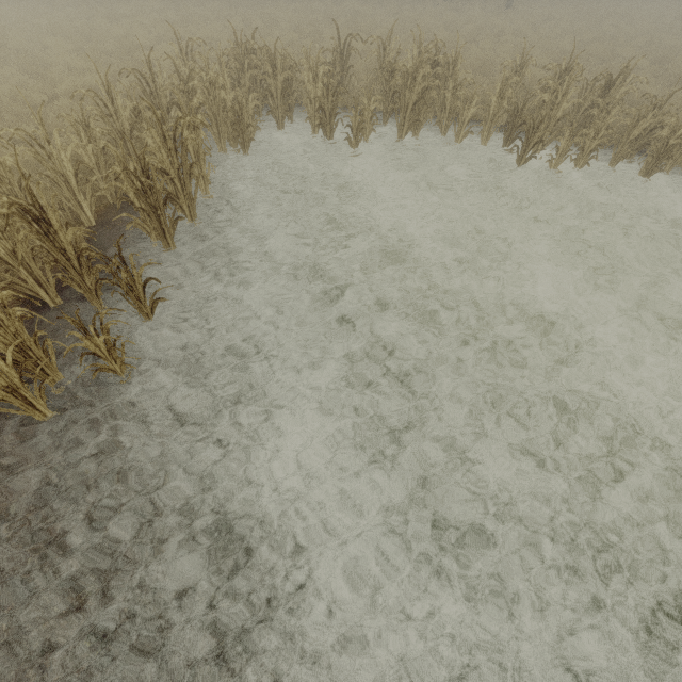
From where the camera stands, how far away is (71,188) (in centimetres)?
578

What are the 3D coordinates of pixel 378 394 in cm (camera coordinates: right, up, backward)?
(51, -72, -459)

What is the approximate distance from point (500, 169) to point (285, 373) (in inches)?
315

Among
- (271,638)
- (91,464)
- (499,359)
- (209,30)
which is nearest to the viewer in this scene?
(271,638)

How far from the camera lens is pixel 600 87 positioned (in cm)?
829

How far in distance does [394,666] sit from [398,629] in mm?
250

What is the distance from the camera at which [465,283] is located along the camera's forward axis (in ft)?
20.2

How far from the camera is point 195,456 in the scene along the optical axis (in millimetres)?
3885

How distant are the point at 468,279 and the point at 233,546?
545cm

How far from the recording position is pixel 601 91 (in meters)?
8.35

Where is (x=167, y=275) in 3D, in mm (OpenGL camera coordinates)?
(-2878, 1089, -5668)

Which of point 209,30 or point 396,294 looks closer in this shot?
point 396,294

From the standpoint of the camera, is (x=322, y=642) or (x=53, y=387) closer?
(x=322, y=642)

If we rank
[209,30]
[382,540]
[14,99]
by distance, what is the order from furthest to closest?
[209,30]
[14,99]
[382,540]

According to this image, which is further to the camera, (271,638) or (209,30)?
(209,30)

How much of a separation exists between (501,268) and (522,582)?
507cm

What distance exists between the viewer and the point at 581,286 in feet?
20.7

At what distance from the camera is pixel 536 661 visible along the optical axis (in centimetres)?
302

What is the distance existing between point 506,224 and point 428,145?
3735 millimetres

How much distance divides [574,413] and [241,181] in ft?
25.6

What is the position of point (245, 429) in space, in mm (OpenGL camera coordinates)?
(-1154, -1076, -4125)

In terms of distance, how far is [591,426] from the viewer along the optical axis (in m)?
4.54

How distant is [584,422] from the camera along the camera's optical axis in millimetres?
4566
